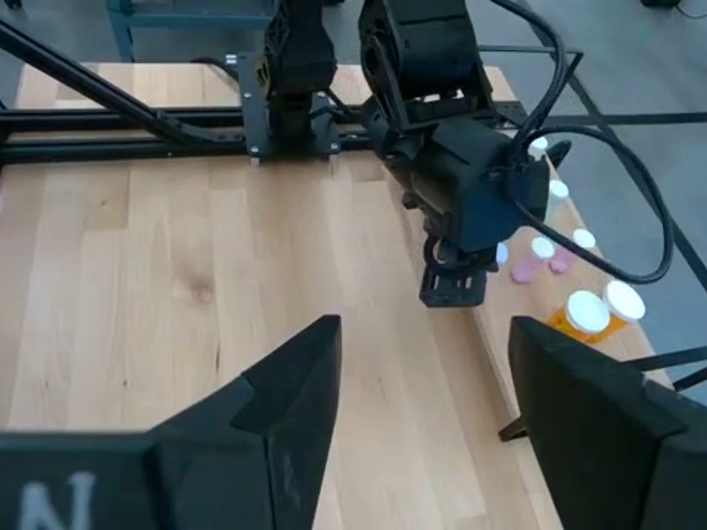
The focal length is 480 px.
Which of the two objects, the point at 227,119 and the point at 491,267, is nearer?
the point at 491,267

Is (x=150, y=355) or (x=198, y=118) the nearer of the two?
(x=150, y=355)

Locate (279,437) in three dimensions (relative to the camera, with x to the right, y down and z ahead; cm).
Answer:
(-1.0, 2.4, 6.5)

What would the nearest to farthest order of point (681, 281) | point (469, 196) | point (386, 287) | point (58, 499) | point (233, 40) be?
point (58, 499), point (469, 196), point (386, 287), point (681, 281), point (233, 40)

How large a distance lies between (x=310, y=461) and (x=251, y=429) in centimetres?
2.4

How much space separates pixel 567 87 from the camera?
2.383 m

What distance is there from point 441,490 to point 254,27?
1.858 m

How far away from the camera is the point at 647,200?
198.2 centimetres

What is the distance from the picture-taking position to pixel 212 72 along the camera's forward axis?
2.415 feet

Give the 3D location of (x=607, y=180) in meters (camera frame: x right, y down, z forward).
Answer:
(1.113, -0.371, 2.013)

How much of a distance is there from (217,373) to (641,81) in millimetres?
2890

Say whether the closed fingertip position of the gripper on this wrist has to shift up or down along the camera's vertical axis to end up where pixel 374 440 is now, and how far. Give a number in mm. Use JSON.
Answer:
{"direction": "down", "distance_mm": 161}

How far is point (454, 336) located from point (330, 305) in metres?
0.150

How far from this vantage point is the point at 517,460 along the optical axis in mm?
489

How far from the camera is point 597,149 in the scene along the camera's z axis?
2123 millimetres

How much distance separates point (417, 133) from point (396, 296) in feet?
0.910

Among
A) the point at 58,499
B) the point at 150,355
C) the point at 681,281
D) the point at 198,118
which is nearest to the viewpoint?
the point at 58,499

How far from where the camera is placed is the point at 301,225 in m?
0.611

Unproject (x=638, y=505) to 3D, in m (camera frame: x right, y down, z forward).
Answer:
(0.037, 0.031, 0.059)

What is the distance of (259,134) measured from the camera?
0.644 metres

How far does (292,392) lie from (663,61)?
3421 millimetres

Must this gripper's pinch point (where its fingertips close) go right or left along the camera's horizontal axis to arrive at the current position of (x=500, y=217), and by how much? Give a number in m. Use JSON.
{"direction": "right", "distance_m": 0.083}

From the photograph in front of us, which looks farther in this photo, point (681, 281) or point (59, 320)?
point (681, 281)

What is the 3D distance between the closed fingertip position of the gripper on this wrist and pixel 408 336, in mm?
448

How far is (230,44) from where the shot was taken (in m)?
2.022

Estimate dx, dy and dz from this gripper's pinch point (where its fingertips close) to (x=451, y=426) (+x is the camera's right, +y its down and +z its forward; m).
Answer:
(0.088, 0.153, 0.390)

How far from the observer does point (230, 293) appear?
1.801 ft
